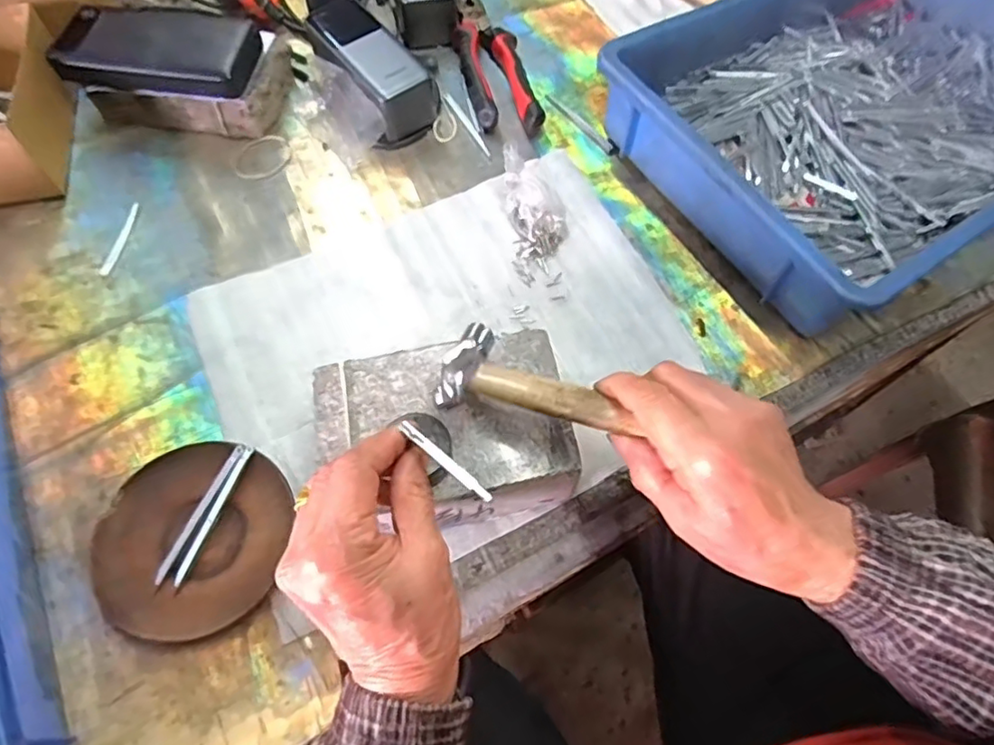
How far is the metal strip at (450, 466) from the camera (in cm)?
27.2
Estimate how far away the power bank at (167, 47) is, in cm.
50.5
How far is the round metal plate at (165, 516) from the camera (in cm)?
37.2
